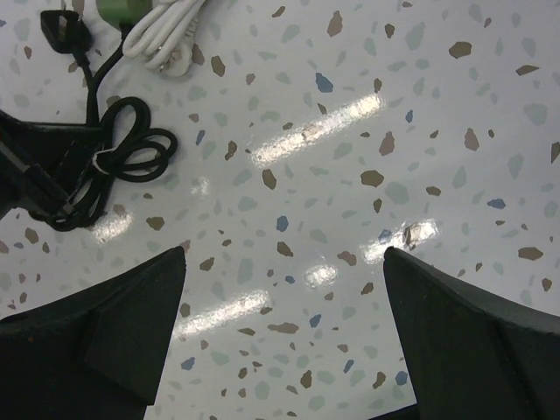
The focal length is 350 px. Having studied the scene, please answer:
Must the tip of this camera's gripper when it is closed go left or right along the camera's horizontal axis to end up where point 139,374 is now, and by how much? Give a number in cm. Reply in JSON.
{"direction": "left", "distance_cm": 4.4}

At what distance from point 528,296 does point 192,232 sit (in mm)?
331

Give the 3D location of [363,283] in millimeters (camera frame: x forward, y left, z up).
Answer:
(338, -75, -67)

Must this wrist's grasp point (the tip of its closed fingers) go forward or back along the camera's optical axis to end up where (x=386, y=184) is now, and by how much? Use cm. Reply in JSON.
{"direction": "forward", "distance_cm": 17.5}

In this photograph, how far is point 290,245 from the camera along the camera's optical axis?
1.123 ft

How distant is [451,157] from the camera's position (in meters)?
0.314

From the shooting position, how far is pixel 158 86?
0.340 metres

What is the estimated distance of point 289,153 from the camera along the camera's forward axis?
332 millimetres

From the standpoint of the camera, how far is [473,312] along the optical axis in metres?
0.079

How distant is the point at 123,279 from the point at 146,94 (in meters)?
0.291

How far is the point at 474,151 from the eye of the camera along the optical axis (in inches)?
12.25

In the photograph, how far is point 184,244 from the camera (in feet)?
1.168

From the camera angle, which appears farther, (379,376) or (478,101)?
(379,376)

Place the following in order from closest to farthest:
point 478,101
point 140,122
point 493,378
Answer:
point 493,378
point 478,101
point 140,122

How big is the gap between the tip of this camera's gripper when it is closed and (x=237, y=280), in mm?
215

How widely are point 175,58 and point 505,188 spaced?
329mm

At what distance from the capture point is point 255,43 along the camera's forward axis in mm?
324

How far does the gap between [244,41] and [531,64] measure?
10.15 inches

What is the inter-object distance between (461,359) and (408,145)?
0.264 metres

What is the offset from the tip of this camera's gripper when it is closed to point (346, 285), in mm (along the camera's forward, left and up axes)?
(191, -60, -52)

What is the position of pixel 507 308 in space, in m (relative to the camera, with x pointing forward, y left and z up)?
(0.082, -0.053, -0.022)

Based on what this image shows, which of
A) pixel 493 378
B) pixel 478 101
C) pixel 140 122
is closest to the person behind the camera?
pixel 493 378

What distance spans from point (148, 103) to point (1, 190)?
0.511 feet

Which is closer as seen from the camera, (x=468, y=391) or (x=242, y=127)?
(x=468, y=391)

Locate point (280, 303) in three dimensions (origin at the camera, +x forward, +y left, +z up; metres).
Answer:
(0.350, 0.007, -0.089)

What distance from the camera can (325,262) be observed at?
34.0cm
